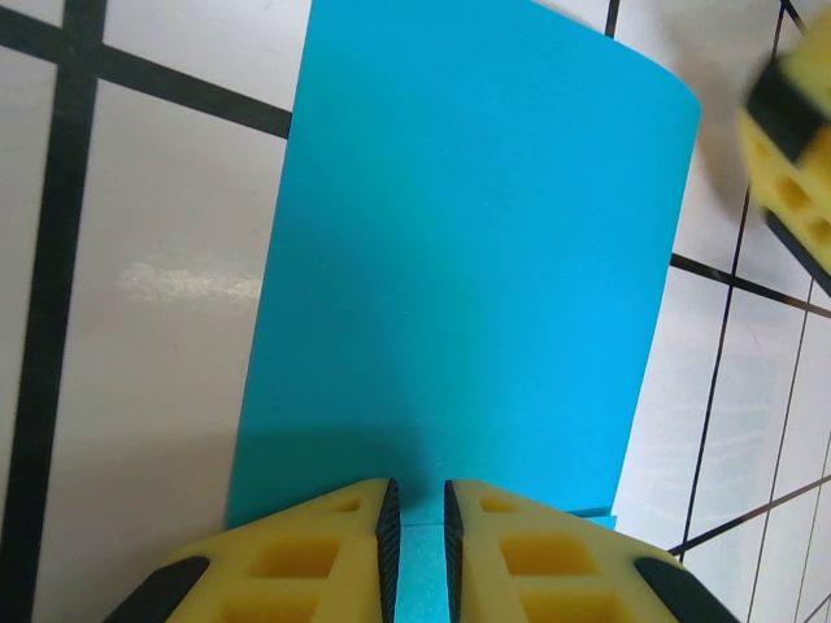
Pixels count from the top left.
gap fingertips the paper seen at (x=468, y=260): 5 cm
